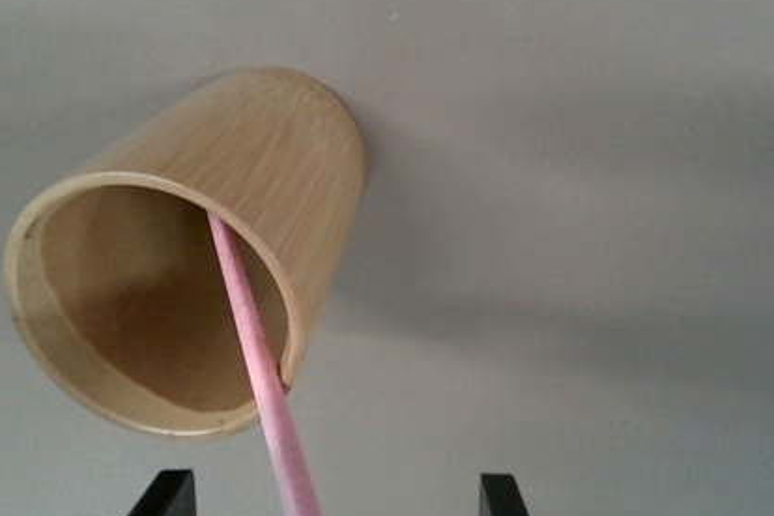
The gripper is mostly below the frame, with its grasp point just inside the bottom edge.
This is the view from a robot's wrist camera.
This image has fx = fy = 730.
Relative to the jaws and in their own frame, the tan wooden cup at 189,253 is 2 inches to the left, 2 inches up and 4 inches forward.
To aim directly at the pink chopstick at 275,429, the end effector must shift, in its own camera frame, up.
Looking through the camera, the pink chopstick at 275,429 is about 7 inches away.
